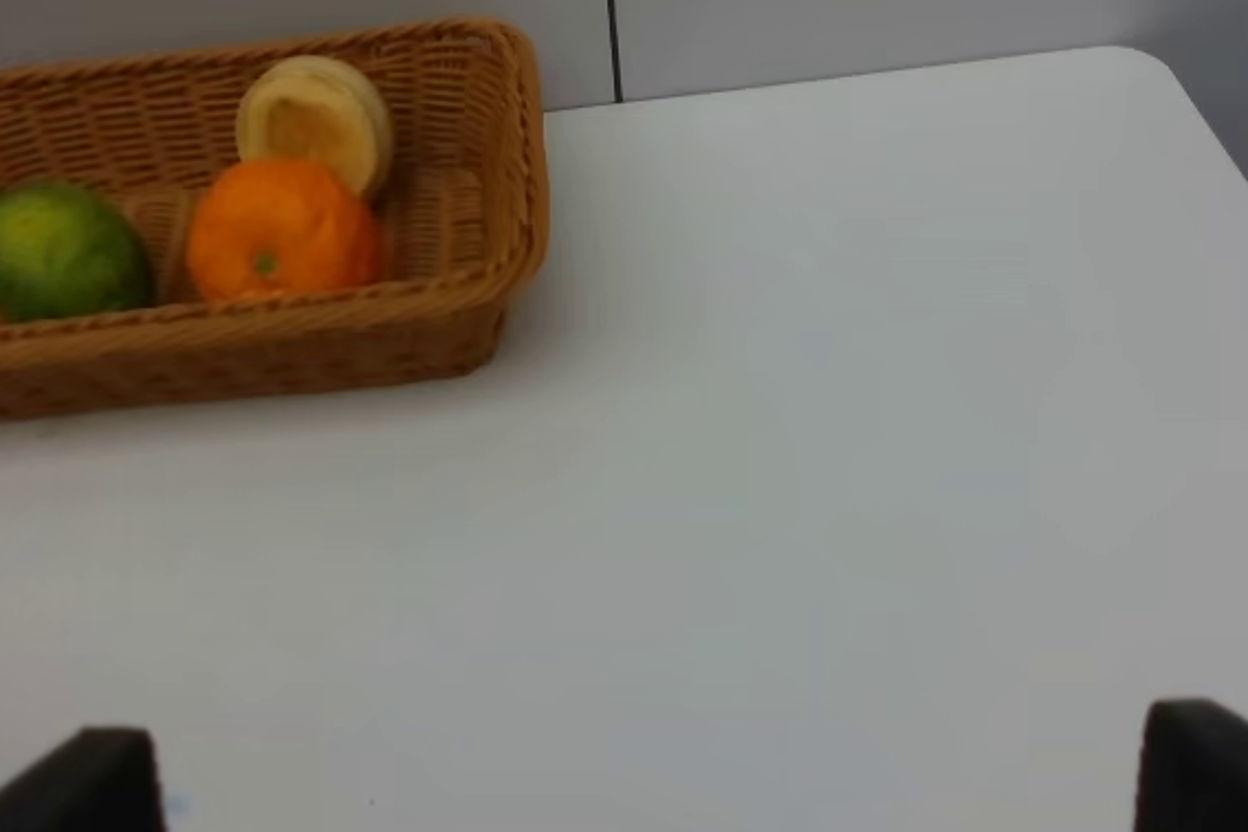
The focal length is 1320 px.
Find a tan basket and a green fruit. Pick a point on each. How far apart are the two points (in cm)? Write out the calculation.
Tan basket: at (137, 128), depth ≈ 61.1 cm
Green fruit: at (56, 254), depth ≈ 50.1 cm
Offset in the image plane ≈ 7.4 cm
Depth offset = 61.1 − 50.1 = 11.0 cm
Total distance = √(offset in the image plane² + depth offset²) = √(7.4² + 11.0²) = 13.3 cm
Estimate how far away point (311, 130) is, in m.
0.548
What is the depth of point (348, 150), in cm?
55.1
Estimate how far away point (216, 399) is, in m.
0.534
